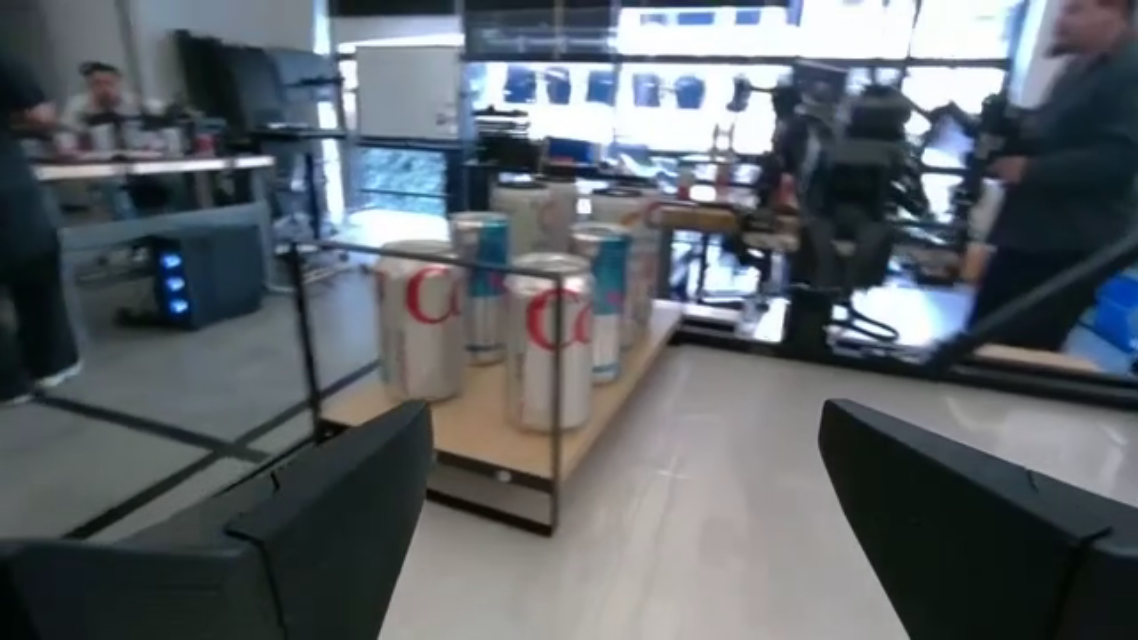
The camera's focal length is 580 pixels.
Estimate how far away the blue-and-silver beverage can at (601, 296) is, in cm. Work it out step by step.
Actual size ~ 13.9 cm
Edges: (601, 223), (601, 383)
Apparent size = 383 - 223 = 160 px
Depth = focal length * actual size / apparent size = 580 * 13.9 / 160 = 50.4 cm
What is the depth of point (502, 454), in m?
0.396
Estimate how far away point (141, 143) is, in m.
2.973
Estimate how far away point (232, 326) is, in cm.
307.1
